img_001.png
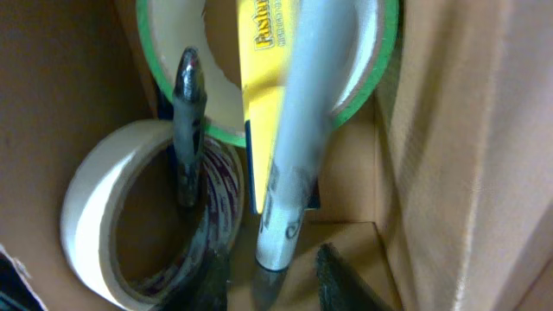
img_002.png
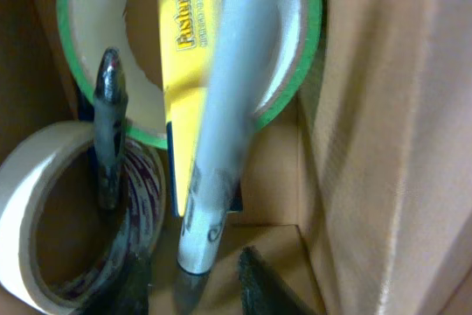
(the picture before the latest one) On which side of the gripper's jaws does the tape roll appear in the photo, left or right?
Left.

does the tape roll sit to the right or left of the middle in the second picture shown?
Left.

